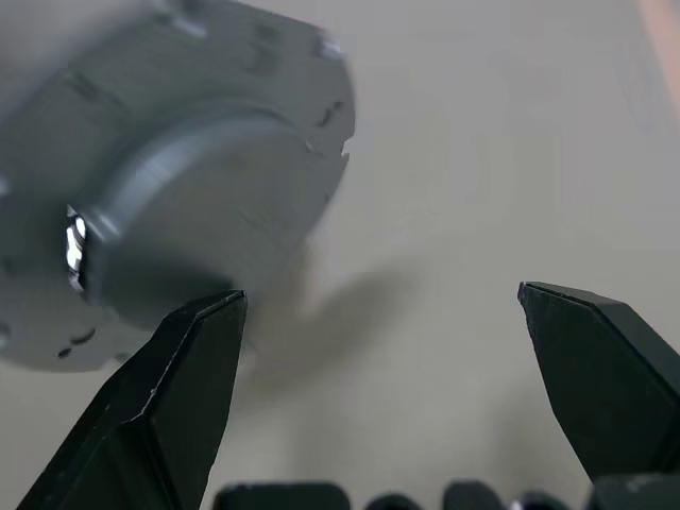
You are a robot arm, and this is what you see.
viewer distance to the spot at (28,269): 7.1 cm
depth reading for the spot at (65,267): 7.4 cm
direct distance the spot at (259,149)–the spot at (264,87): 1.2 cm
the spot at (46,148) z distance from camera: 6.3 cm
depth to the spot at (259,149): 8.2 cm
line length the spot at (45,136) to the spot at (28,269): 2.4 cm
camera range to the spot at (264,87): 8.1 cm
lens-to-spot at (119,147) distance: 6.9 cm
